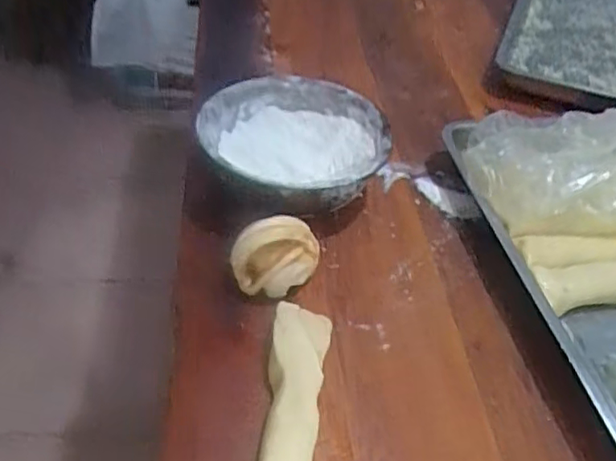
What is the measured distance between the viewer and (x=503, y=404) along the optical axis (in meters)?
0.557

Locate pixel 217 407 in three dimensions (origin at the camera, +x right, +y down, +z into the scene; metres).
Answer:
(-0.079, 0.155, 0.534)

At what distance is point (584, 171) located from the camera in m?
0.661

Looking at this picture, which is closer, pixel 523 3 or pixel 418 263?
pixel 418 263

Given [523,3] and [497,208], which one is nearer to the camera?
[497,208]

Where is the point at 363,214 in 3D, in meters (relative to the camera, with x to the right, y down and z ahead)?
(0.068, -0.020, 0.751)

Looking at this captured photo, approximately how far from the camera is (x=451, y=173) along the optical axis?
2.705ft

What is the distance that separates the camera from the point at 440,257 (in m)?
0.693

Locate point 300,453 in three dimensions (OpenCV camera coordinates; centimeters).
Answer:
(-0.6, 17.3, 47.3)

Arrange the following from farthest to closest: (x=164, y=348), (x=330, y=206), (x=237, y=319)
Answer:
1. (x=164, y=348)
2. (x=330, y=206)
3. (x=237, y=319)

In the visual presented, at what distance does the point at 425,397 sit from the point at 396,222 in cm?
23.6

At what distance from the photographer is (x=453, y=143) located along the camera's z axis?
2.683ft

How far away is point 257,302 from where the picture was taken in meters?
0.620

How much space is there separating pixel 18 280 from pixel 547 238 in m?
0.905

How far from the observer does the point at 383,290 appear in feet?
2.186

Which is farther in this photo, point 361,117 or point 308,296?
point 361,117

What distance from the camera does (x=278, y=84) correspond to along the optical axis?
81.5 cm

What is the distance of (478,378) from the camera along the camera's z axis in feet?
1.883

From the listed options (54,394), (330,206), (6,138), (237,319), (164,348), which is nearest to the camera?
(237,319)

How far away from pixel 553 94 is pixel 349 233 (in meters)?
0.433

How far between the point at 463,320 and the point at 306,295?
0.535 feet

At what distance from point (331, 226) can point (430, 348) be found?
0.206 m

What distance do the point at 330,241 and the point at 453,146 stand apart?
0.777 ft
